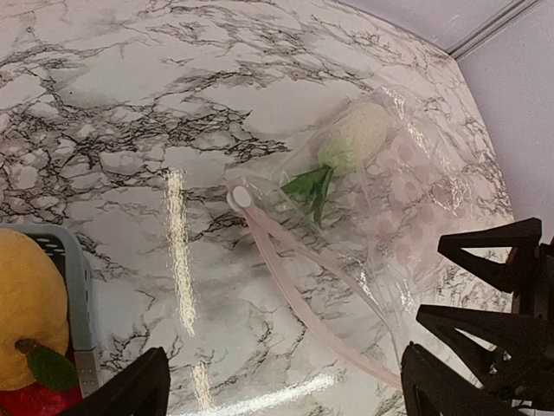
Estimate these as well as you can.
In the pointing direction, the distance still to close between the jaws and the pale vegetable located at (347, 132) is 281 millimeters.
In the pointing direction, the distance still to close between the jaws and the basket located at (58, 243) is 41 millimeters.
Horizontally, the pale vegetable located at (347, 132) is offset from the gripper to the right.
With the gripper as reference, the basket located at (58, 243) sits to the left.
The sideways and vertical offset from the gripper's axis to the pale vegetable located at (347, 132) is 75 millimeters to the right and 40 millimeters up.
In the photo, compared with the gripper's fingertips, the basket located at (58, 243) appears higher.
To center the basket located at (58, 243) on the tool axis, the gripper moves 119 millimeters to the left and 23 millimeters up.
